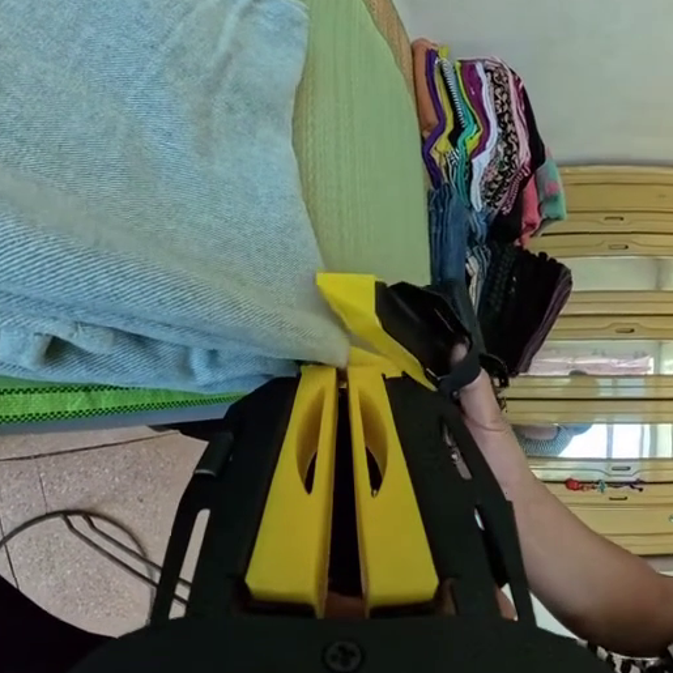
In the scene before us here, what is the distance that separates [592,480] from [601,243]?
1.290m

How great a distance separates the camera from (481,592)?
0.054 m

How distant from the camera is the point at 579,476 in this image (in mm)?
1689

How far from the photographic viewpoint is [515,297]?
1.295m

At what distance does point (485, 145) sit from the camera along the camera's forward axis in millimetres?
977

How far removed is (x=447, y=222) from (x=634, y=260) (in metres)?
1.413

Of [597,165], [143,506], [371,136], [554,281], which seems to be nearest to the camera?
[371,136]

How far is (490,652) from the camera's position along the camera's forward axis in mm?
40

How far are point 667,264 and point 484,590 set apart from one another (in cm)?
231.9

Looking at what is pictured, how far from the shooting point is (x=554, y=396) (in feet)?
5.767

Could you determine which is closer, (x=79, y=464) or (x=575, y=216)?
(x=79, y=464)

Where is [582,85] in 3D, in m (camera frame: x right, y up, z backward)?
(1.017, 1.102, -1.159)

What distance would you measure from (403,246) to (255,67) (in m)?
0.513

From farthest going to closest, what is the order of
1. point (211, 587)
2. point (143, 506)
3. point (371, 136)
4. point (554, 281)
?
point (554, 281) → point (143, 506) → point (371, 136) → point (211, 587)

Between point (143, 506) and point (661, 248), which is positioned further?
point (661, 248)

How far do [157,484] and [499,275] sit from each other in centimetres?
136.3

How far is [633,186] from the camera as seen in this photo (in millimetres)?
1543

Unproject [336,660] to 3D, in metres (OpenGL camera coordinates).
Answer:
(0.000, -0.051, -0.044)

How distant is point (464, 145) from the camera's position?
0.989 meters

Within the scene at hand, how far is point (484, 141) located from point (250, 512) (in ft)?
3.897

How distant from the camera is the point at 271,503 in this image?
0.074 m

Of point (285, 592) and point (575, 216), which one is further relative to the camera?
point (575, 216)

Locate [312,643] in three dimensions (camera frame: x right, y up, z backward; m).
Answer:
(-0.004, -0.046, -0.044)
